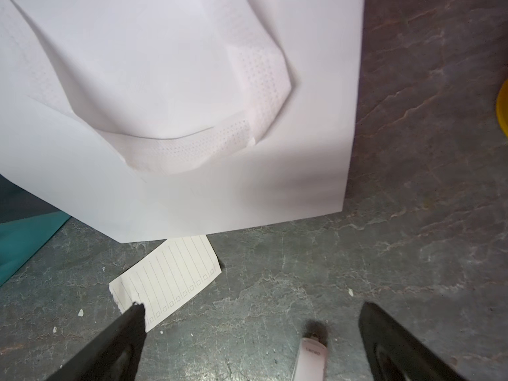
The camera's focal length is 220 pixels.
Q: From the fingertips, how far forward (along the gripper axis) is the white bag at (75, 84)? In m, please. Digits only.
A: 0.066
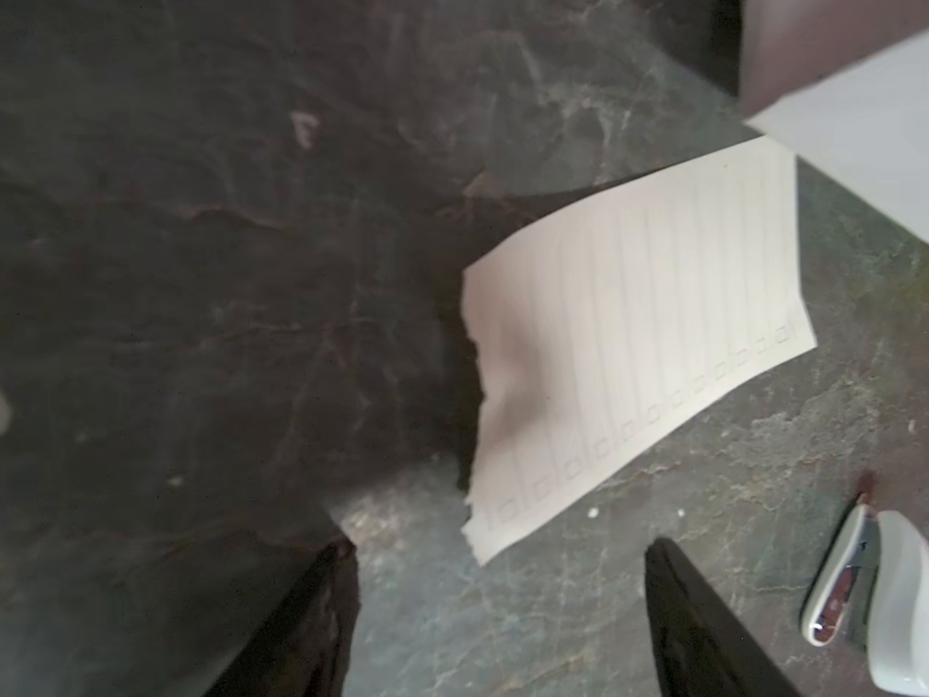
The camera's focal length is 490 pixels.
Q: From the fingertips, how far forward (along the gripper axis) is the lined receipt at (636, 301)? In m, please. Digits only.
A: 0.052
